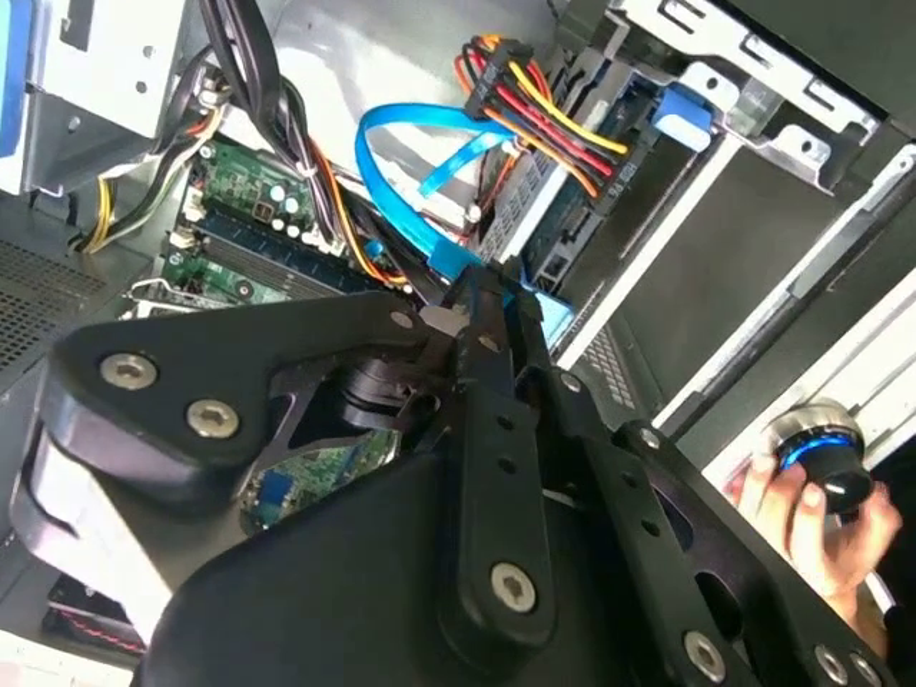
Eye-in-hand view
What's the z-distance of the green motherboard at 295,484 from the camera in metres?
0.449 m
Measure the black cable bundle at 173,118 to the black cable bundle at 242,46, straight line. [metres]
0.068 m
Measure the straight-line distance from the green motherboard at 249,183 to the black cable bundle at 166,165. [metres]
0.045 m
